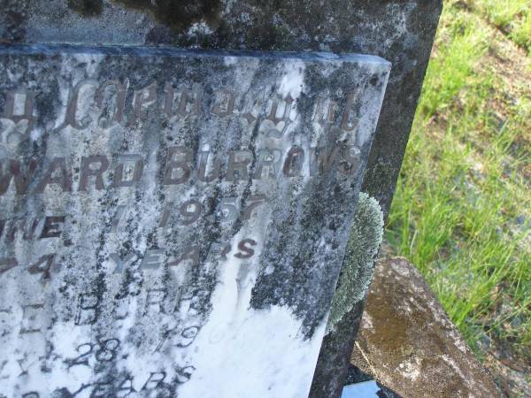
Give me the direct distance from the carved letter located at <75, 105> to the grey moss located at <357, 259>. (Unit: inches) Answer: Around 15.1 in
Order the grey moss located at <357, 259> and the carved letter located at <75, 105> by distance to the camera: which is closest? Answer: The carved letter
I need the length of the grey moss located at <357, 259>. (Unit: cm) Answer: Around 13.6 cm
